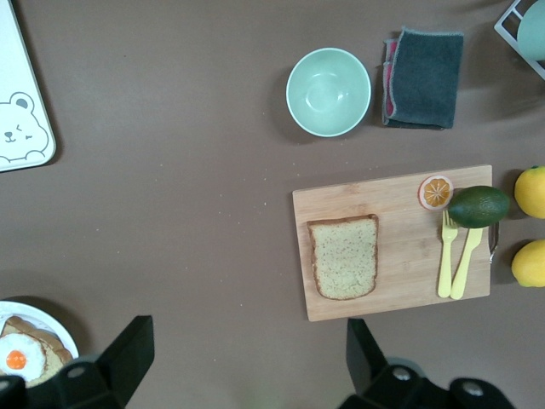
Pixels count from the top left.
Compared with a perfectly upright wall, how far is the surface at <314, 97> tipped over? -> 83 degrees.
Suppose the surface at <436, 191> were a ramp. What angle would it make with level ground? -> 2 degrees.
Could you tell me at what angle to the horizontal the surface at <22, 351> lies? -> 9 degrees.
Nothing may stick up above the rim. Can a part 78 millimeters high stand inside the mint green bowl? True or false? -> False.
